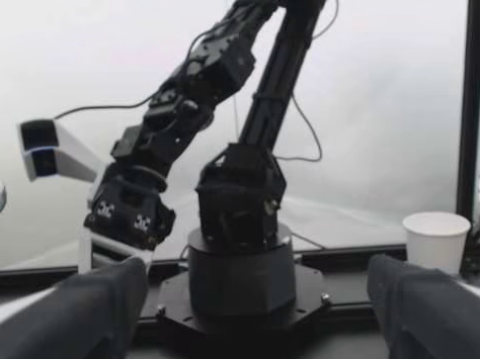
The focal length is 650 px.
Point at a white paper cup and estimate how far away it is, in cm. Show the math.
Position in the image: (436, 238)
Edges: (405, 232), (463, 247)
Apparent size = √((463 − 405)² + (247 − 232)²) = 60 px
True size ≈ 6.7 cm
Depth = focal length × true size / apparent size = 650 × 6.7 / 60 = 72.6 cm
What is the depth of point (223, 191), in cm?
65.5
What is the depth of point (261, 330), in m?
0.65
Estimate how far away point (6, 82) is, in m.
0.89
